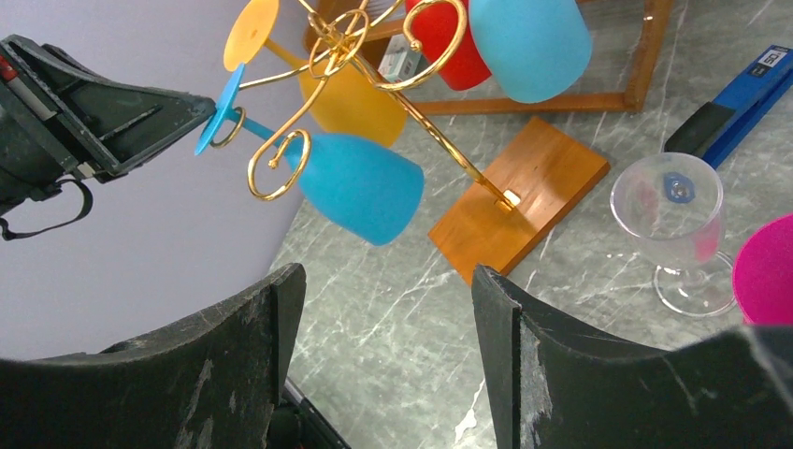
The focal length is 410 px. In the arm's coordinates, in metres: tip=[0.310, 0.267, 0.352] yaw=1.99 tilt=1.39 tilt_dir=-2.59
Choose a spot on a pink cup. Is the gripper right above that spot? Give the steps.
Pink cup: at (764, 261)
Where the gripper would land: (608, 371)
Offset right in the image ~ 0.126 m
Offset up in the image ~ 0.035 m
Image right, in the arm's axes = (cos(yaw), sin(yaw)) = (cos(1.99), sin(1.99)) = (-0.407, 0.913)
Image up, in the arm's axes = (-sin(yaw), cos(yaw)) = (-0.913, -0.407)
Move = offset right * image right + offset up * image up = 0.126 * (-0.407, 0.913) + 0.035 * (-0.913, -0.407) = (-0.083, 0.101) m
Target = tip + move = (0.310, 0.267) + (-0.083, 0.101) = (0.227, 0.368) m
Length of the move = sqrt((-0.083)**2 + 0.101**2) = 0.131 m
Lined up (within 0.02 m)? 0.131 >= 0.02, so no
